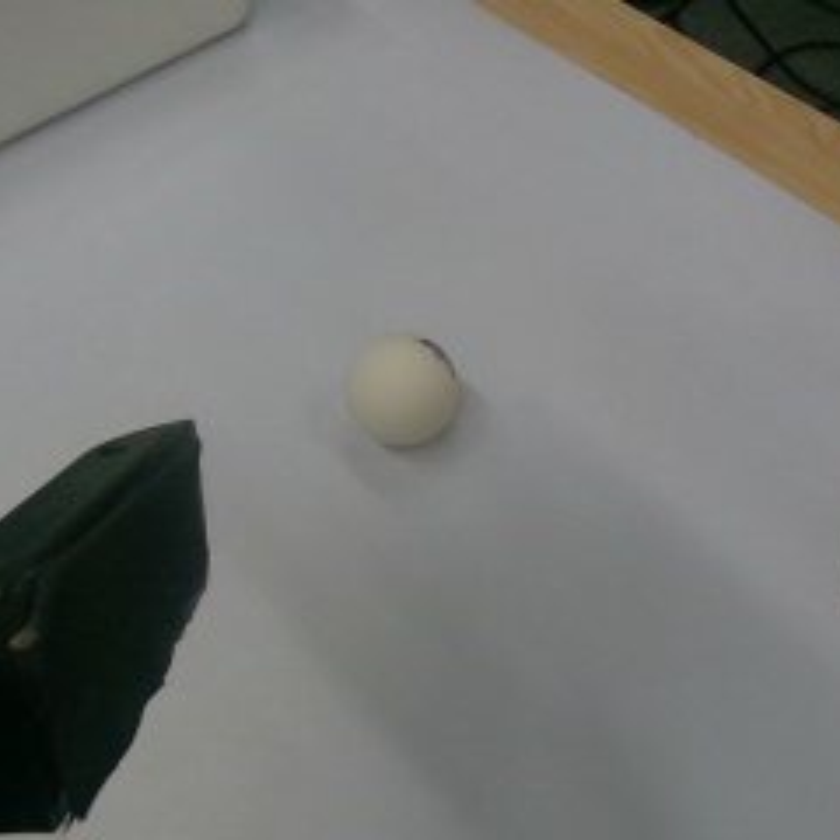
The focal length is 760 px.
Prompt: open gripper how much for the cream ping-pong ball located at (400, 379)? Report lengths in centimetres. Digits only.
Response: 3.8

